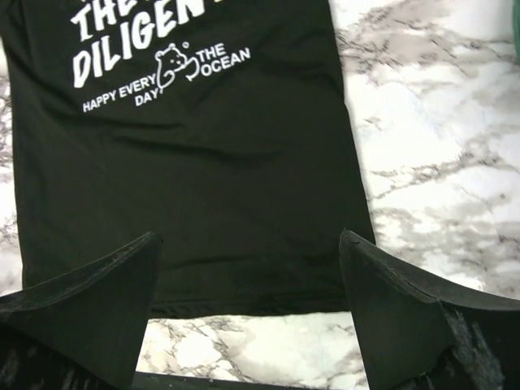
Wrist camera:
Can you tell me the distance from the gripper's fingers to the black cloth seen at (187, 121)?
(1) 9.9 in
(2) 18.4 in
(1)
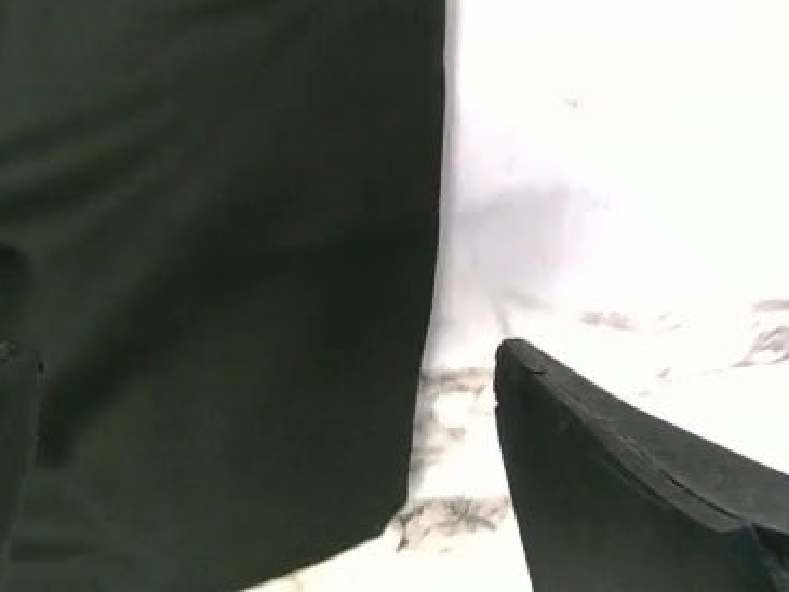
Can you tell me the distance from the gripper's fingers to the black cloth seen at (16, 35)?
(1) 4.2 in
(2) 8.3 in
(1)
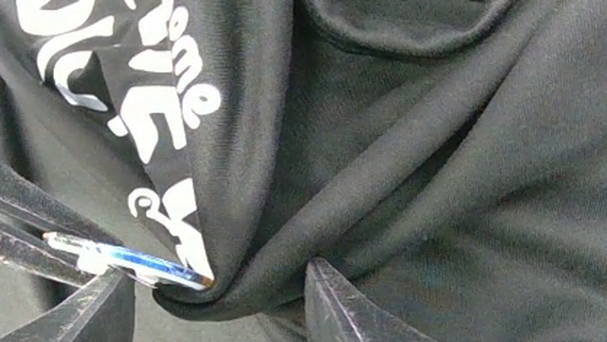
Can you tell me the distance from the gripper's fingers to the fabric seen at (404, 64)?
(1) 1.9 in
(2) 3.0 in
(2)
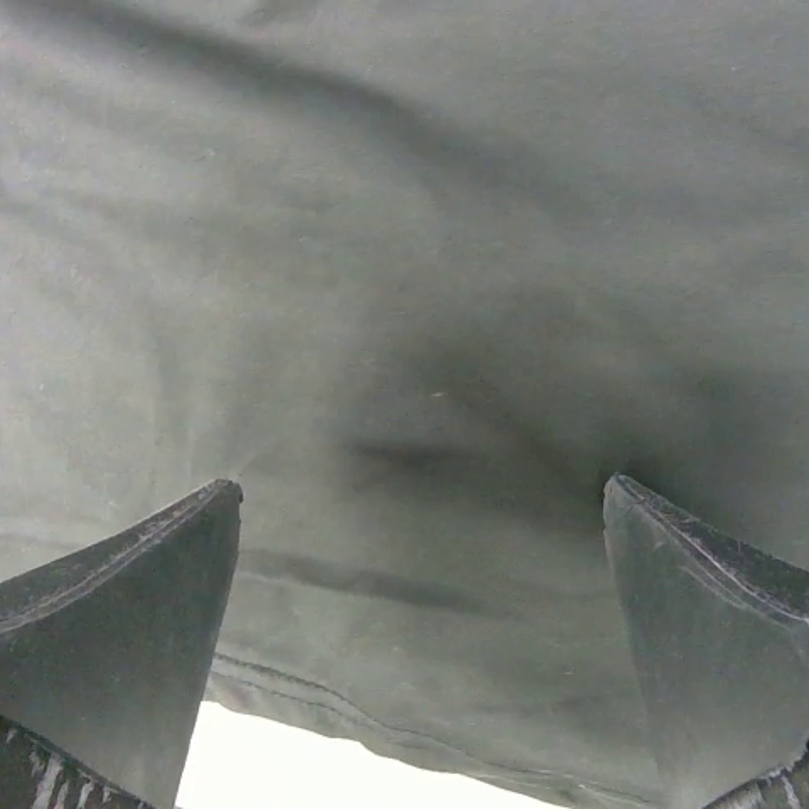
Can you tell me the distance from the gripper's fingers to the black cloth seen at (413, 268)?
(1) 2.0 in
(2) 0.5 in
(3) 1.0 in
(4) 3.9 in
(1)
